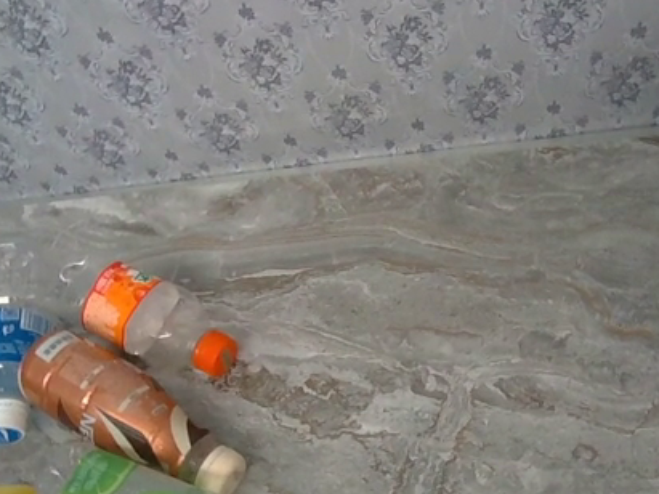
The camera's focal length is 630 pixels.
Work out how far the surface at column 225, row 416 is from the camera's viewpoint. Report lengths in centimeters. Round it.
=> 44 cm
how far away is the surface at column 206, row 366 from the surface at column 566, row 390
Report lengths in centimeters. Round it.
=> 24 cm
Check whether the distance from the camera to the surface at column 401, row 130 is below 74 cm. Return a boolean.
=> true
